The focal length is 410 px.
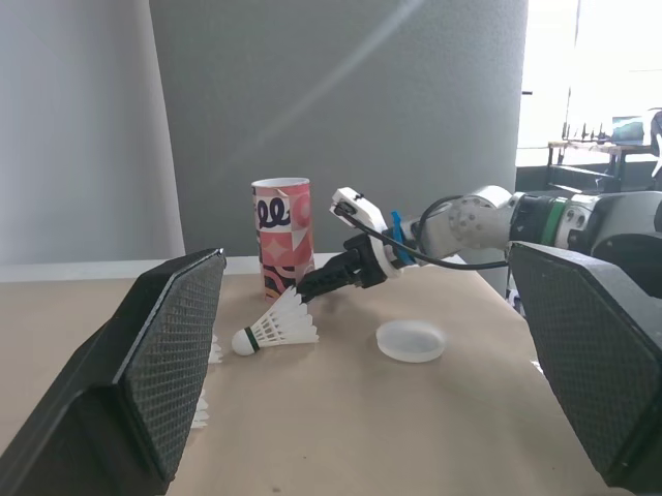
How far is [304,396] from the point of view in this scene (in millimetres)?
336

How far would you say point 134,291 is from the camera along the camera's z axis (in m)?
0.071

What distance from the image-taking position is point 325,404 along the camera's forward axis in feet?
1.062

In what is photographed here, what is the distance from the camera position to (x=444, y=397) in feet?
1.067

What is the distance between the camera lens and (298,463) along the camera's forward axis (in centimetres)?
26.5

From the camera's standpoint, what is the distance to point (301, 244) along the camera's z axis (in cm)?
47.7

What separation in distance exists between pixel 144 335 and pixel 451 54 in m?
0.935

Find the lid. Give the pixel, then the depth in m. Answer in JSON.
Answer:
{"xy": [411, 342], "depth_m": 0.403}

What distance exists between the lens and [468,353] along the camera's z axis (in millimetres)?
387

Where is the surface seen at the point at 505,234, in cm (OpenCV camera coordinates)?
(16.1, -1.3, 37.7)

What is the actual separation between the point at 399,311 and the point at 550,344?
0.413 metres

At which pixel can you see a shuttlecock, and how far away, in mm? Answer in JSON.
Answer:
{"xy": [277, 326], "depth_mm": 401}

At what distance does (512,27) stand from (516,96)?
0.449 ft

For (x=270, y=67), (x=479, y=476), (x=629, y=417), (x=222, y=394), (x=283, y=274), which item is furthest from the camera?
(x=270, y=67)

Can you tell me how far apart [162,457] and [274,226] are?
408mm

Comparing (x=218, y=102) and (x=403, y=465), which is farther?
(x=218, y=102)

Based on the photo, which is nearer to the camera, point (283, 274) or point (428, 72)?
point (283, 274)

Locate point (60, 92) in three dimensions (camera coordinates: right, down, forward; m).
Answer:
(-0.546, -0.312, 0.809)

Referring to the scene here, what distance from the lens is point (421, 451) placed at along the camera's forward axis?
0.271 meters
